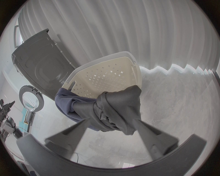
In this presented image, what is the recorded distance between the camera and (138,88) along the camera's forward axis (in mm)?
125

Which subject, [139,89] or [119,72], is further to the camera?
[119,72]

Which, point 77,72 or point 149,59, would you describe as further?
point 149,59

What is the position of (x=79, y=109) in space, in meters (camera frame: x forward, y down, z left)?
(0.179, 0.071, 0.104)

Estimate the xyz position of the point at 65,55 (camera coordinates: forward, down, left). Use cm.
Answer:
(46.8, -33.2, 45.6)

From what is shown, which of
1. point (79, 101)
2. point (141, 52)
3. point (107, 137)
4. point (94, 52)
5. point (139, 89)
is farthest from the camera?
point (94, 52)

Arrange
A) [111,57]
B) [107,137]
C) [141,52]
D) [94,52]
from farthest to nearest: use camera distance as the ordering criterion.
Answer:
1. [94,52]
2. [141,52]
3. [107,137]
4. [111,57]

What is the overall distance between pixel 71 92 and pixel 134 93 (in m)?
0.341

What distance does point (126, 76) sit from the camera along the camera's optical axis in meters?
0.367

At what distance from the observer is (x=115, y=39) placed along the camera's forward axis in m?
0.432

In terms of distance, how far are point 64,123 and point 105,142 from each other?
1.812ft

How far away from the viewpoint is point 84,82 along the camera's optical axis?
1.395 feet

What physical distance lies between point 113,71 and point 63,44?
66.9cm

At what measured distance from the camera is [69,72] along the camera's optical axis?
521mm

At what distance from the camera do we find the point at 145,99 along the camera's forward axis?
42.0cm

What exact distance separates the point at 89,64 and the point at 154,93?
52.9 centimetres

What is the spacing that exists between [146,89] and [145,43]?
40.2 cm

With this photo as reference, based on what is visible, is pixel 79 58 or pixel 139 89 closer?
pixel 139 89

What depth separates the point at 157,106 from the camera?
13.72 inches

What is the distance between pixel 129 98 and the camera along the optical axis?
123mm

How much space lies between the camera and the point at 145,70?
604mm

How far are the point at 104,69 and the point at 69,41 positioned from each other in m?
0.594

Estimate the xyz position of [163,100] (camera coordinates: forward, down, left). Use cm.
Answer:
(35.0, 9.9, -40.6)
